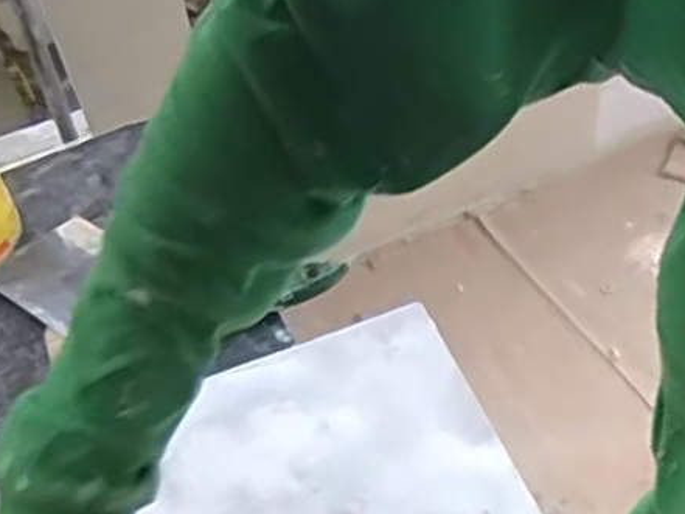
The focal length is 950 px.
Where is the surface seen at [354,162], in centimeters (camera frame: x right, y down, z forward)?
(0.6, -4.2, 41.6)

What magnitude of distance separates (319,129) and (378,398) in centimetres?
32.2

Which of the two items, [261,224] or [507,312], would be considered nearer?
[261,224]

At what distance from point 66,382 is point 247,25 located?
0.545ft

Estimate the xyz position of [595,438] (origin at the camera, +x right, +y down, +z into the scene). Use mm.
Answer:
(405, 290, 1512)

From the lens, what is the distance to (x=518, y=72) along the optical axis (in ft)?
1.201

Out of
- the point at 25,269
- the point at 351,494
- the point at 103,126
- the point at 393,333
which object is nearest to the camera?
the point at 351,494

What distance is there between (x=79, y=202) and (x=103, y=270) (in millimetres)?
519

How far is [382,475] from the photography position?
0.641m

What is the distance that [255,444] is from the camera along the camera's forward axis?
66.5 cm

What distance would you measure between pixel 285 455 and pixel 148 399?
0.905ft

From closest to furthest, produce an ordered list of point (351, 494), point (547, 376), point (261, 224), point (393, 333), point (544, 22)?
point (544, 22) → point (261, 224) → point (351, 494) → point (393, 333) → point (547, 376)

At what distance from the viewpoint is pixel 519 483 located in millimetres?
619

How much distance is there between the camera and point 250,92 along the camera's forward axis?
15.81 inches

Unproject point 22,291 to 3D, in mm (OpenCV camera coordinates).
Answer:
(-266, 28, 800)

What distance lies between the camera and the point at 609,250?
181.5cm

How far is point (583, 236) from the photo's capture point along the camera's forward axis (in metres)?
1.828

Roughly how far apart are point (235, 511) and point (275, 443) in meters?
0.056

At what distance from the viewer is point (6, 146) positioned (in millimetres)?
2341

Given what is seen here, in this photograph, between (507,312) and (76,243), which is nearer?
(76,243)

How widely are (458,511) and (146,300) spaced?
303 millimetres

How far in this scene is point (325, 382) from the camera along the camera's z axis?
27.43 inches

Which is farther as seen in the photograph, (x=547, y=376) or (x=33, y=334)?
(x=547, y=376)
